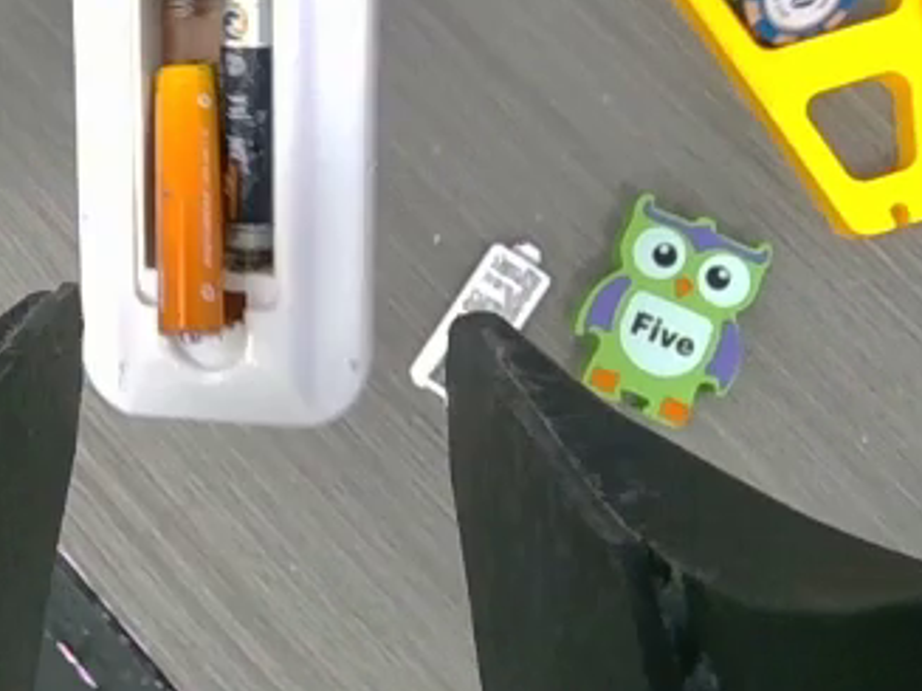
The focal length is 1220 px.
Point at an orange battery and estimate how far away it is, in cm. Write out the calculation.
Pixel: (190, 224)
Edges: (186, 63), (192, 334)
Size in pixels = √((192 − 186)² + (334 − 63)²) = 271 px
Real size ≈ 4.3 cm
Distance from the camera = focal length × real size / size in pixels = 1220 × 4.3 / 271 = 19.4 cm
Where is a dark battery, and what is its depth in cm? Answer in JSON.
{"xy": [246, 54], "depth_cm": 19.1}
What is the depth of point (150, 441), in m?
0.433
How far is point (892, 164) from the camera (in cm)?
42.7
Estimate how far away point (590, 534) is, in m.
0.079
